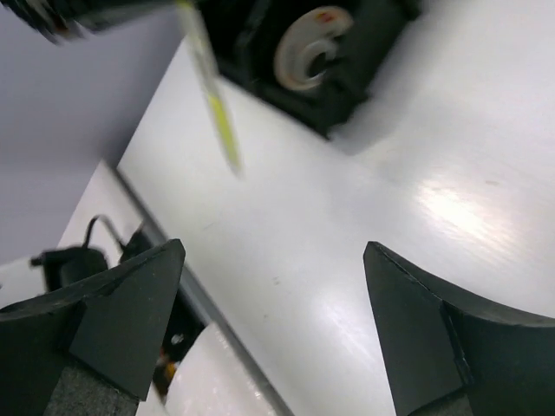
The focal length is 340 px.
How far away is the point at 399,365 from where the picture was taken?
0.105 m

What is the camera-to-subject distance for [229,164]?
437 mm

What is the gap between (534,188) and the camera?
247 millimetres

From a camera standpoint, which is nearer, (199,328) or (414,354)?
(414,354)

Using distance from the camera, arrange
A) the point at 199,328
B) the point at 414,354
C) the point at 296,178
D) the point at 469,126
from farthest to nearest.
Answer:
the point at 199,328, the point at 296,178, the point at 469,126, the point at 414,354

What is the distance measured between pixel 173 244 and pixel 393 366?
0.093 meters

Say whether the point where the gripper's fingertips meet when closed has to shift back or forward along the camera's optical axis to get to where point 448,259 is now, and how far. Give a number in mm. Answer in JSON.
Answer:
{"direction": "forward", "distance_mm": 124}

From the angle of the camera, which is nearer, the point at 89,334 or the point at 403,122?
the point at 89,334

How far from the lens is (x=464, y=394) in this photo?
0.227 ft

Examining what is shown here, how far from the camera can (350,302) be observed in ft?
1.034

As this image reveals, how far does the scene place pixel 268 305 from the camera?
368 millimetres

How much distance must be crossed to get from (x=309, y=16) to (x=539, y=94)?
216 millimetres

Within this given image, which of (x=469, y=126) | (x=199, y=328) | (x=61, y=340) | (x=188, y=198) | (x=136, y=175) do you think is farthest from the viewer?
(x=136, y=175)

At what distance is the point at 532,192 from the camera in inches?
9.73

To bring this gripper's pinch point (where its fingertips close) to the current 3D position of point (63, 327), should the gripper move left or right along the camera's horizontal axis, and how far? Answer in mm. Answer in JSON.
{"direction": "left", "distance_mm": 41}

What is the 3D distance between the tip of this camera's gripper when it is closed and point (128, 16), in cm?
14.6

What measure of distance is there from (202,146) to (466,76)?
1.079 feet

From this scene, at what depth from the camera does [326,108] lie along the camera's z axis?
30.1cm

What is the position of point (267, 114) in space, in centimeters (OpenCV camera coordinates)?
(-2.1, -11.0, 41.3)

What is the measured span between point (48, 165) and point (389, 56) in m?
0.570

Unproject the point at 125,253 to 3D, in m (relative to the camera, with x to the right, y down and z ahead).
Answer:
(-0.244, 0.073, 0.516)

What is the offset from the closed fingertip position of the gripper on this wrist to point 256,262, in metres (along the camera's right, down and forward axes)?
(-0.027, 0.045, 0.239)

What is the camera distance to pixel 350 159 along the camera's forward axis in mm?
338

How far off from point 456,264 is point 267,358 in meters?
0.213

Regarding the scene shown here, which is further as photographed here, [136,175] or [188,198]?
[136,175]

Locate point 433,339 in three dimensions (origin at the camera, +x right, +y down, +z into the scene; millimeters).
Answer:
(35, 32, 81)

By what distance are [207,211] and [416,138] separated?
271mm
